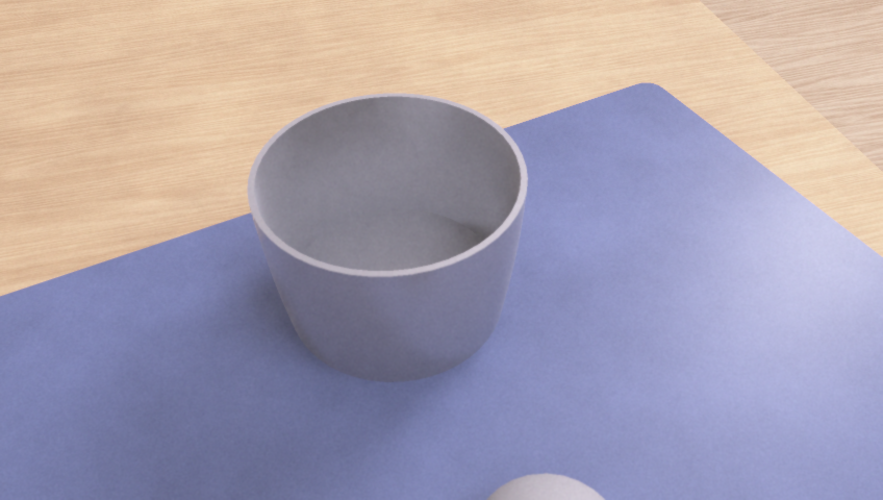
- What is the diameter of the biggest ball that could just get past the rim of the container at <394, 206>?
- 85 millimetres
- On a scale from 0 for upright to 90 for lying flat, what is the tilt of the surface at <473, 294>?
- 3 deg
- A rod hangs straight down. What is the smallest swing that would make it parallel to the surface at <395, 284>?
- 1 deg
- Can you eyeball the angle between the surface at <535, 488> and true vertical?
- 55 deg
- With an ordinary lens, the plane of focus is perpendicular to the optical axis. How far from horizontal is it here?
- 44 deg
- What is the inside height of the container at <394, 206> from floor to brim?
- 52 millimetres
